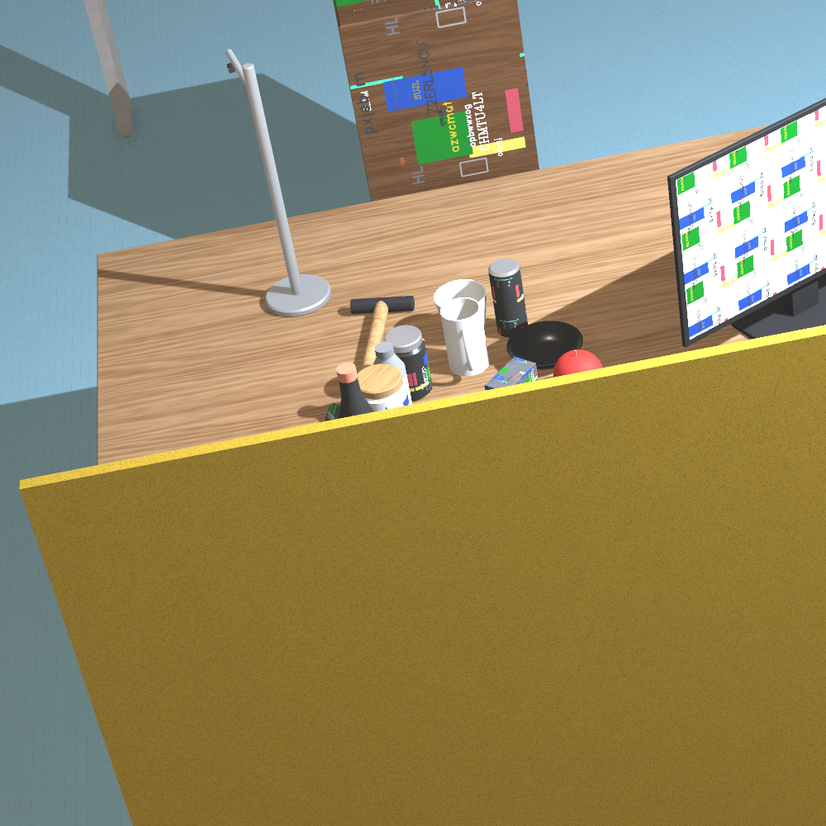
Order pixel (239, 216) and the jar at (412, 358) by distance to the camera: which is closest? the jar at (412, 358)
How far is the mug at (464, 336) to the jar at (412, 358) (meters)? 0.09 metres
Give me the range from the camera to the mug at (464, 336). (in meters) 3.49 metres
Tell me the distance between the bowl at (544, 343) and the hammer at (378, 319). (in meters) 0.30 metres
